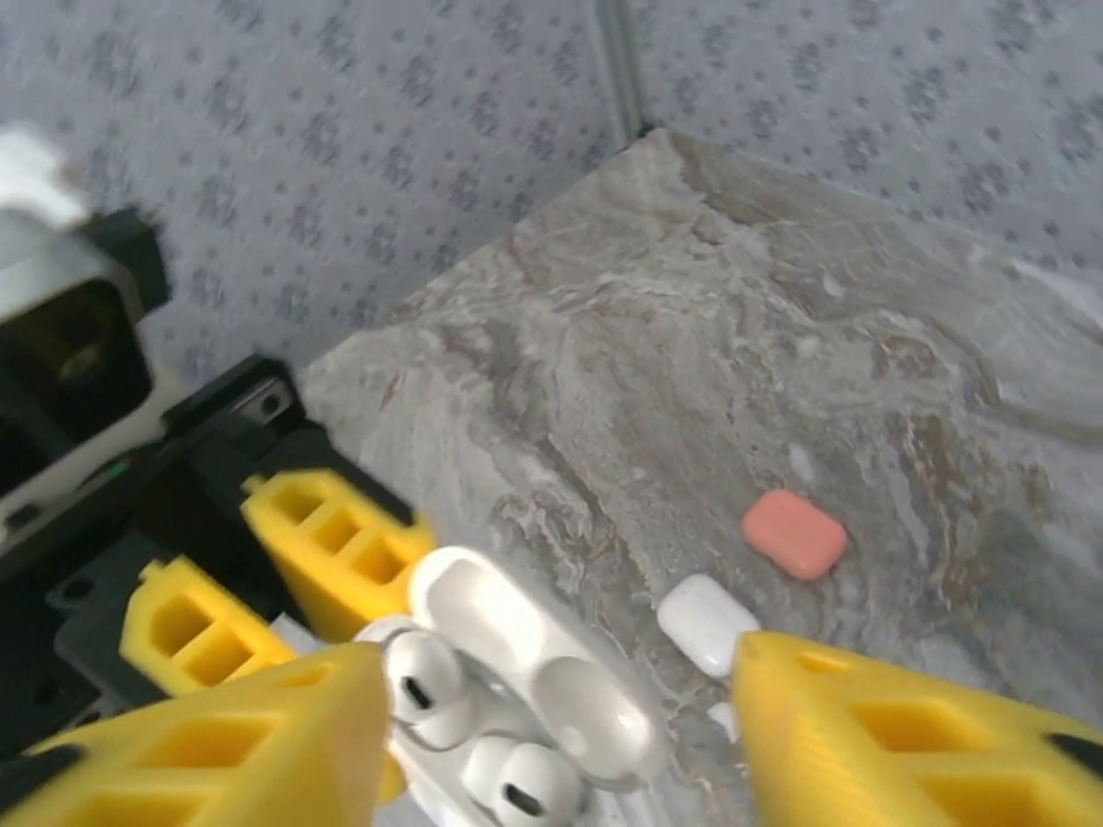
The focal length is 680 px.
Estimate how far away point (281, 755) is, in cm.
6.2
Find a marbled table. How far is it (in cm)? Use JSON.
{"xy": [724, 345], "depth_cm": 55.3}
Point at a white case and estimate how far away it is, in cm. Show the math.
Pixel: (707, 624)
Edges: (682, 650), (734, 598)
Span in the image = √((734 − 682)² + (650 − 598)²) = 74 px
Physical span ≈ 4.4 cm
Depth = focal length × physical span ÷ span in the image = 680 × 4.4 ÷ 74 = 40.4 cm
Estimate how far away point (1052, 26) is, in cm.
43.1
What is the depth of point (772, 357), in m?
0.53
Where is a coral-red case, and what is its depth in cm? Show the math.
Pixel: (795, 533)
Edges: (754, 504), (834, 564)
Span in the image = √((834 − 754)² + (564 − 504)²) = 100 px
Physical span ≈ 5.9 cm
Depth = focal length × physical span ÷ span in the image = 680 × 5.9 ÷ 100 = 40.1 cm
